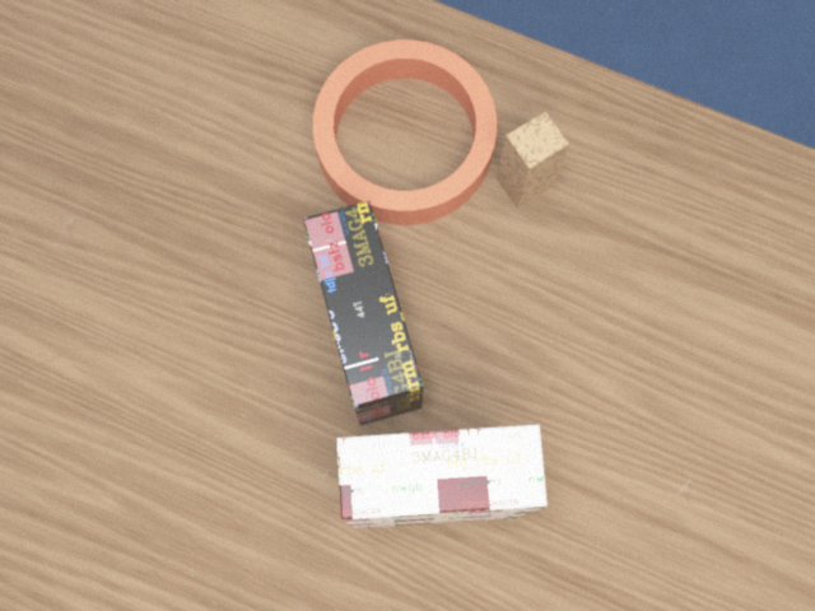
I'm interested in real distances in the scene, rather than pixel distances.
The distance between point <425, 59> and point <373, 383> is 19.1 centimetres.
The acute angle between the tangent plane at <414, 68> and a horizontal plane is 90 deg.
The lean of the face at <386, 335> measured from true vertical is 90 deg.
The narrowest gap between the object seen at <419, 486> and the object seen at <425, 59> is 12.6 centimetres.
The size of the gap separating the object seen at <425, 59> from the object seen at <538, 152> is 0.6 centimetres.
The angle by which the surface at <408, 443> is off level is 0 deg.
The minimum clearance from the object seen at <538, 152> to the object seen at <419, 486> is 13.3 centimetres.
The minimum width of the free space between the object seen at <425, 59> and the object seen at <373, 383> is 1.2 centimetres.
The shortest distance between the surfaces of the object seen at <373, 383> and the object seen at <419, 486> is 1.9 centimetres.
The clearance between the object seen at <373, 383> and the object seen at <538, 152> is 7.5 centimetres.
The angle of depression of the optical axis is 76 deg.
